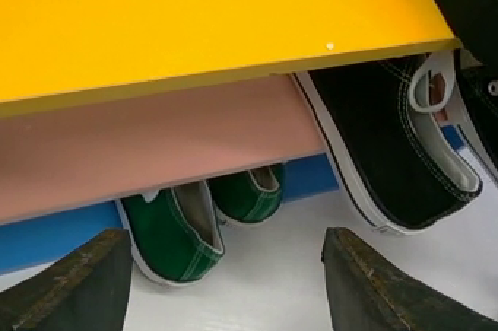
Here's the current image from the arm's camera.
Q: Hand placement for shoving the loafer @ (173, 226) away from the gripper: left or right side of it, from the camera's view?
A: right
Q: With the camera turning rightward, would whatever is at the centre of the current view leave the shot later or earlier than the loafer?
A: later
